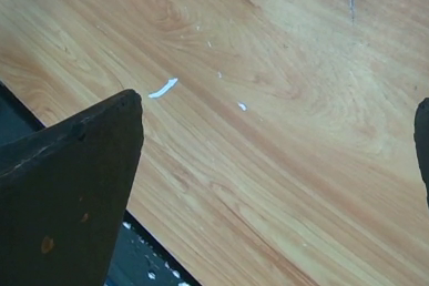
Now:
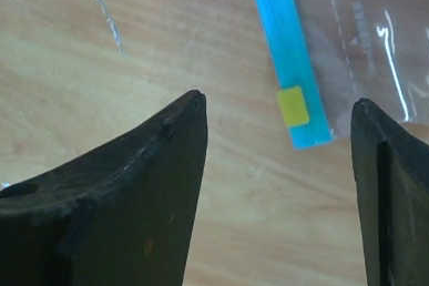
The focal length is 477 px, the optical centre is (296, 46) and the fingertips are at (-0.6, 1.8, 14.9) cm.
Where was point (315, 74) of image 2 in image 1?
out of view
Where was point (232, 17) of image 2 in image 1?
out of view
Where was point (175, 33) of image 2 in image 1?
[397, 11]
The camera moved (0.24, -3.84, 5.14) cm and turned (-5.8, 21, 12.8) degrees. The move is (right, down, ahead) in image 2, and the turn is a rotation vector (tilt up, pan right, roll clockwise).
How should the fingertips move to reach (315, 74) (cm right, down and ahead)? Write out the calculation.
Match in image 1: out of view, so can't triangulate
Depth by eye: about 18.4 cm
Right of the camera = (x - centre x) * depth / focal length = (315 - 296) * 18.4 / 477 = 0.7 cm
Down from the camera = (y - centre y) * depth / focal length = (74 - 46) * 18.4 / 477 = 1.1 cm
Offset = (right, down, depth) - fingertips = (0.7, 1.1, 18.4) - (-0.6, 1.8, 14.9) = (1.3, -0.7, 3.5) cm
Would closing now pinch that exact spot? no
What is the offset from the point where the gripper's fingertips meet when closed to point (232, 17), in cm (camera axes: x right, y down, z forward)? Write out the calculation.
Match in image 1: out of view, so can't triangulate
Depth by eye: about 18.4 cm
Right of the camera = (x - centre x) * depth / focal length = (232 - 296) * 18.4 / 477 = -2.5 cm
Down from the camera = (y - centre y) * depth / focal length = (17 - 46) * 18.4 / 477 = -1.1 cm
Offset = (right, down, depth) - fingertips = (-2.5, -1.1, 18.4) - (-0.6, 1.8, 14.9) = (-1.9, -2.9, 3.5) cm
Would closing now pinch that exact spot? no
